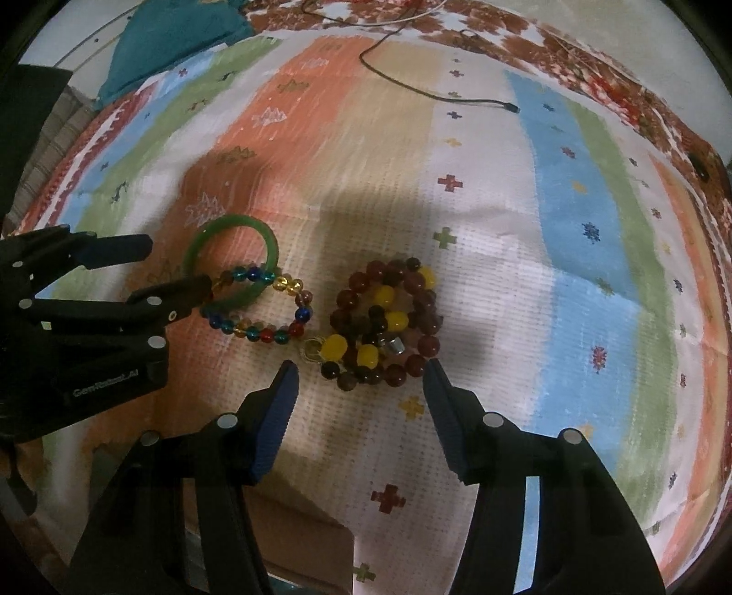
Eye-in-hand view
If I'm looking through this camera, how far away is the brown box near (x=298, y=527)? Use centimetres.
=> 11.9
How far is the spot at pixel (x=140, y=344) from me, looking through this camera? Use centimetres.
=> 7.1
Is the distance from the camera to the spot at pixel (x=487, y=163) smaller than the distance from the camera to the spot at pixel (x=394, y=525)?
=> Nope.
